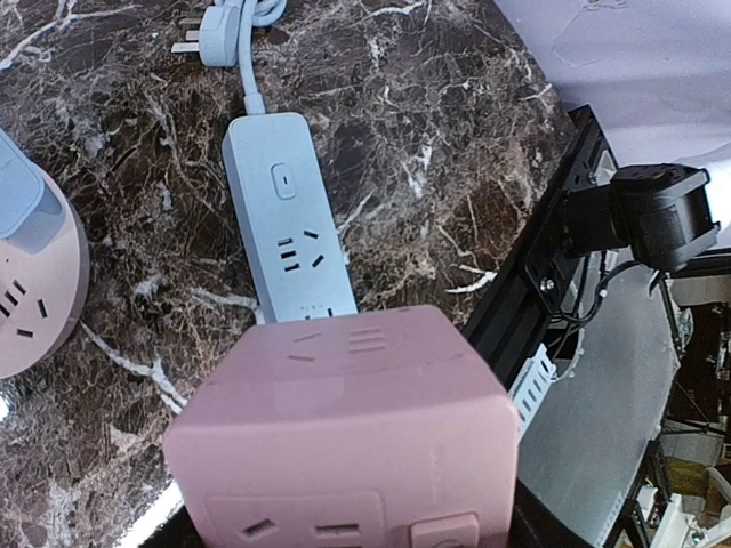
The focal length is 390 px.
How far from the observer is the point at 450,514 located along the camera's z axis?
57 mm

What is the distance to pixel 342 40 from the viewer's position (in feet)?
0.805

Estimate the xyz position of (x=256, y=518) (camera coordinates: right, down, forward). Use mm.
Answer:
(-17, 42, 57)

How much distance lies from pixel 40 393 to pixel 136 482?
6.7 centimetres

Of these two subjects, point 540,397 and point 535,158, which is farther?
point 535,158

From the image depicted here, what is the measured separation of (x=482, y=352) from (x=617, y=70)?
1.370 ft

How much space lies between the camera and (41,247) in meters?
0.126

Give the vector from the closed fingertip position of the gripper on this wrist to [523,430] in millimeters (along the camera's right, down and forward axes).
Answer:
(146, 84, 215)

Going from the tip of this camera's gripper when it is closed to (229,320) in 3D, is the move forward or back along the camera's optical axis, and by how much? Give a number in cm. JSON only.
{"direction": "forward", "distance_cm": 10.5}

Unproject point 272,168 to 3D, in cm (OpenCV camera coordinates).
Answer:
(-4.1, -5.2, 18.5)

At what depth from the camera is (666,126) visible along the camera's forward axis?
0.390 metres

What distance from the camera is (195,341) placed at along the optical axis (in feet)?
0.615

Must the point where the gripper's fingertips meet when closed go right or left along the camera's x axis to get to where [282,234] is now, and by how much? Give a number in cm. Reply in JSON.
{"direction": "left", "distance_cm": 3.8}

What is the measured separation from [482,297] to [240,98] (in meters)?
0.221

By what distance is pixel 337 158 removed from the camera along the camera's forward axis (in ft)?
0.777

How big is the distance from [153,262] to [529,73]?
41.1 cm

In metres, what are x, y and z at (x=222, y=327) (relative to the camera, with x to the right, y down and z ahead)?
(-0.070, 0.027, 0.195)

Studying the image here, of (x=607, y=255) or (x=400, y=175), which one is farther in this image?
(x=607, y=255)

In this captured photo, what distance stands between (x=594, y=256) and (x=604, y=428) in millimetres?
218

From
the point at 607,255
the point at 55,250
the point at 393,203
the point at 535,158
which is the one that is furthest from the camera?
the point at 607,255

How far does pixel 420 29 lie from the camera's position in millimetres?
287

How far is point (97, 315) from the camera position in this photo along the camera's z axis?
16.3 centimetres

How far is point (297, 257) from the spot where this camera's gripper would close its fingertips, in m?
0.120

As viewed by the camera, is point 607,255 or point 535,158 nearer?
point 535,158

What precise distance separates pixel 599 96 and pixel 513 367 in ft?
1.307

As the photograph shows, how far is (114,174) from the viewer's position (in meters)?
0.170

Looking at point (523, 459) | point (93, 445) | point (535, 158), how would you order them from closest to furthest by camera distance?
point (93, 445), point (523, 459), point (535, 158)
